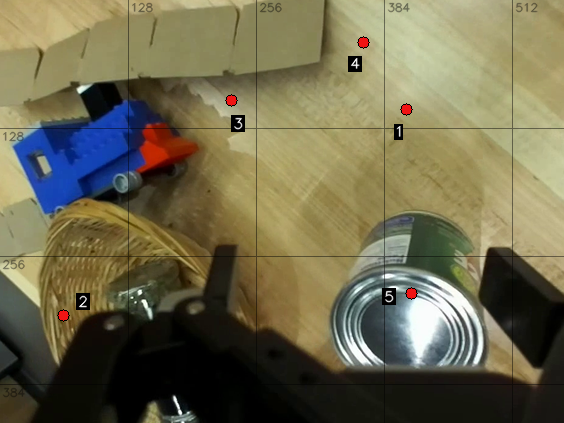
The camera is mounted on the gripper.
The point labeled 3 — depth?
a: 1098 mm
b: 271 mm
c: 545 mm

b

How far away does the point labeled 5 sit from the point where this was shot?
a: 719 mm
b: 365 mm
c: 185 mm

c

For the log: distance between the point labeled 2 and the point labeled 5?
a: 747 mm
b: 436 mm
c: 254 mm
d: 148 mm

c

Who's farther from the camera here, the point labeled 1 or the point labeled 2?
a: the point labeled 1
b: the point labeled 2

b

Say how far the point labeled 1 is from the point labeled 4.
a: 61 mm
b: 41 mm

b

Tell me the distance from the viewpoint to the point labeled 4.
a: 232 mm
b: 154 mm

a

